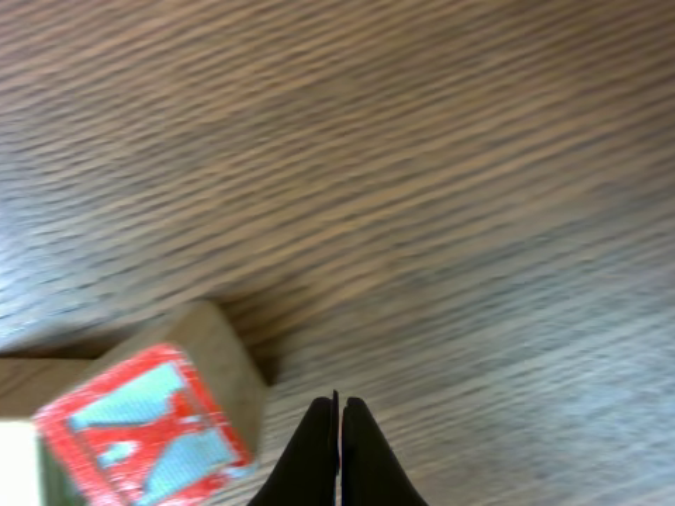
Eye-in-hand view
How far would I have to move to get from point 483,468 to the red-faced cube @ 142,430 in a straight line? -> 0.088 m
Distance from point 637,211 to point 456,463? -> 0.080 m
Work out how far the red-faced cube @ 142,430 is from the camera's viewpoint. -> 0.082 m
Point 349,449 vs point 494,111, which is nearer the lens? -> Point 349,449
how far is point 23,214 from point 71,144 in real life -> 0.020 m
